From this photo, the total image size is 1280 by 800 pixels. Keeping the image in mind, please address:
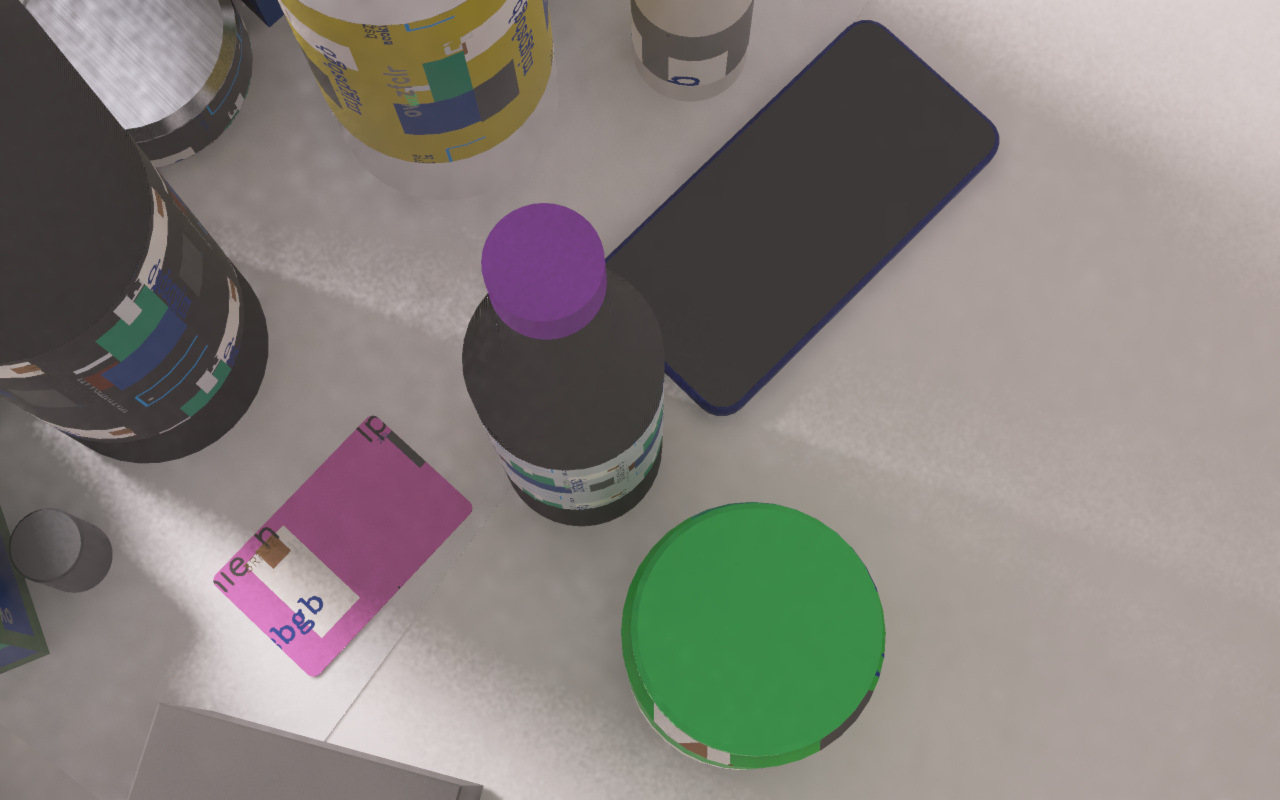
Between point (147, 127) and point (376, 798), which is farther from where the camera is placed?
point (147, 127)

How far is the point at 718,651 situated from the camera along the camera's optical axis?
50.5cm

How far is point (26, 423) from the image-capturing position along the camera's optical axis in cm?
63.7

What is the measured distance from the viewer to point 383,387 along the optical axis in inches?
25.15

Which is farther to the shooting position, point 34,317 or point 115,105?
point 115,105

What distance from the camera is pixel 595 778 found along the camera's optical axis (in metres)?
0.606

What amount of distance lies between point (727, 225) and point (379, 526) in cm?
17.4

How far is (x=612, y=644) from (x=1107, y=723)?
18.1 centimetres

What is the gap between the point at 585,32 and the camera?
67.0 cm

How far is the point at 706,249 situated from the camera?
25.25 inches

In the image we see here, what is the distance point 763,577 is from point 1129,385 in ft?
0.668

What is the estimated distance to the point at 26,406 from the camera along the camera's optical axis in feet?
1.787

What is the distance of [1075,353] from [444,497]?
0.802 feet

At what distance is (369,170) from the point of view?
0.654m

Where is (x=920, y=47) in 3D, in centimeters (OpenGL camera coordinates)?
(11.1, 14.0, -66.8)

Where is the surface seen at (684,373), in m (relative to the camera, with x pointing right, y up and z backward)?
(0.017, 0.010, -0.631)

